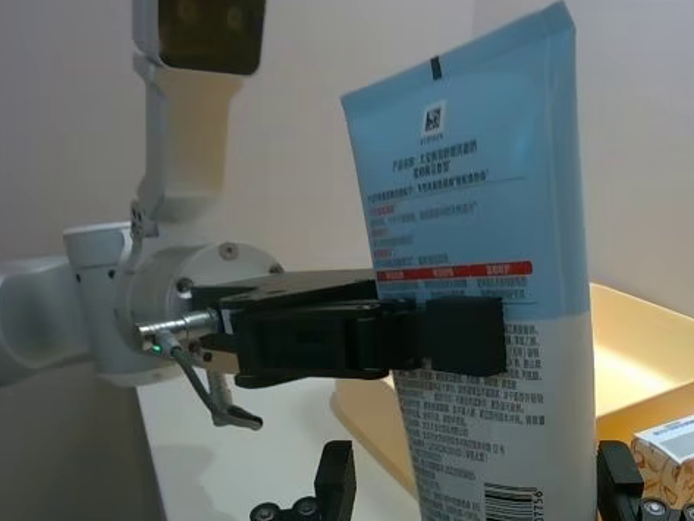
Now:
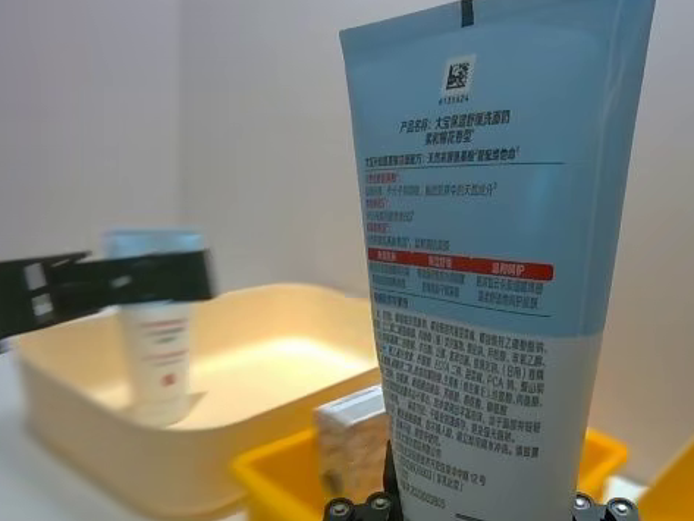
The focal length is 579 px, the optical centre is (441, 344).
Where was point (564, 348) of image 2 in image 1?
moved
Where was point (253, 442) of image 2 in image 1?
hidden
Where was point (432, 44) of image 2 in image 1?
moved
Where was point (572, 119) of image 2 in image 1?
moved
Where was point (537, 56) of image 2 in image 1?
moved
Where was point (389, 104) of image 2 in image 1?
moved
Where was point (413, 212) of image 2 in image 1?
moved
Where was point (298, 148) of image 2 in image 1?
[590, 136]
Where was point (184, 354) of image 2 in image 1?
hidden
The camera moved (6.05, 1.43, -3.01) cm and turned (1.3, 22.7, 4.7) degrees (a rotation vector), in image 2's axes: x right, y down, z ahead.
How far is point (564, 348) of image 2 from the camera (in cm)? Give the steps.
Match in image 1: it moved, so can't triangulate
Depth by eye: about 11.0 cm
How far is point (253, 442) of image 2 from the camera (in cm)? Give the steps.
Match in image 1: hidden, so can't triangulate
Depth by eye: about 41.1 cm
